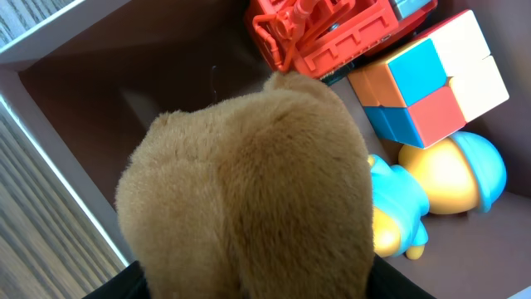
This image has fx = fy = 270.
(1) What's the minimum gripper opening that fits around the colored cube near (476, 85)?
Solution: 0.024 m.
(2) Give an estimate of the distance between the yellow-and-blue duck toy near (446, 179) and the tan rounded toy near (244, 203).
Solution: 0.139 m.
